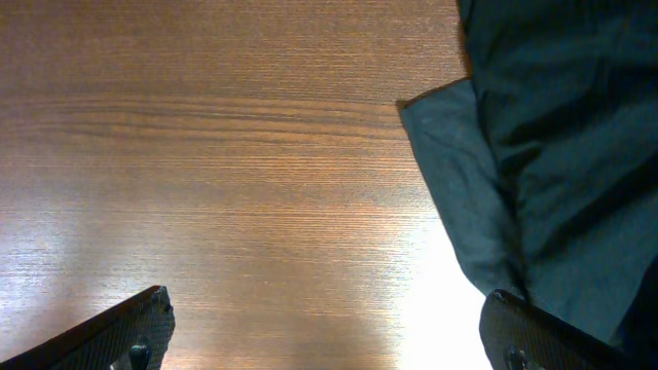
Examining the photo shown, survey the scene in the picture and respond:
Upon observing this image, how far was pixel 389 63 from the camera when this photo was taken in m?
0.276

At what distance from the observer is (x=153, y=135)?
0.973 feet

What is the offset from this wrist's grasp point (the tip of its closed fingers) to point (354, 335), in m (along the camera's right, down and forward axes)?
(0.029, 0.122, 0.248)

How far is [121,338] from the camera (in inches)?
2.86

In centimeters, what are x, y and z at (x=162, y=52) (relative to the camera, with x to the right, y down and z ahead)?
(-13.7, -11.0, 27.9)

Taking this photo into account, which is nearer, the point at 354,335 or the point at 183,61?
the point at 183,61

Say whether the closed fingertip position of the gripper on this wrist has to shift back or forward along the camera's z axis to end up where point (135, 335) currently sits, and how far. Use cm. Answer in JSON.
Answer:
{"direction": "back", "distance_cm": 1.7}

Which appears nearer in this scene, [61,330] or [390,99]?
[390,99]

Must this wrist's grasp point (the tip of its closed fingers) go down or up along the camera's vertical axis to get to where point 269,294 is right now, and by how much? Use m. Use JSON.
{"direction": "down", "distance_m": 0.076}

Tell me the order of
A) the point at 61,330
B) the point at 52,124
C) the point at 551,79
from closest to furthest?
the point at 551,79, the point at 52,124, the point at 61,330

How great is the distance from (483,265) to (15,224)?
0.454 meters

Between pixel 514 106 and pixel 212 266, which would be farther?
pixel 212 266

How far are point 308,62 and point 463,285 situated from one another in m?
0.254

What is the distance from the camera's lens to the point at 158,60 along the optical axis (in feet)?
0.920

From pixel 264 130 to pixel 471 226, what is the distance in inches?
8.15

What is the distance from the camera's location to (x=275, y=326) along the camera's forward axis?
34.3 centimetres

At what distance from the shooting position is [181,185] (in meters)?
0.307

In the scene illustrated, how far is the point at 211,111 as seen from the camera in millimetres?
290

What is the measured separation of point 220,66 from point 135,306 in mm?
244

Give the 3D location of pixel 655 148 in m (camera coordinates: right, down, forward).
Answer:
(0.253, -0.027, 0.254)

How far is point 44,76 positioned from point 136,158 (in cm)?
10.1

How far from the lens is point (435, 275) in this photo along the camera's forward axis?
12.72 inches

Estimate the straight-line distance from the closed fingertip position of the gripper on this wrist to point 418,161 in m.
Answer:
0.222

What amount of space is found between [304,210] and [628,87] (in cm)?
27.4

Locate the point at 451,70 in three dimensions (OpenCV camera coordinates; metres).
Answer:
(0.105, -0.094, 0.276)

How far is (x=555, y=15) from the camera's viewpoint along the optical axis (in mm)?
252

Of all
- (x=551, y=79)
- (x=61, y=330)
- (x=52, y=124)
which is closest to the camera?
(x=551, y=79)
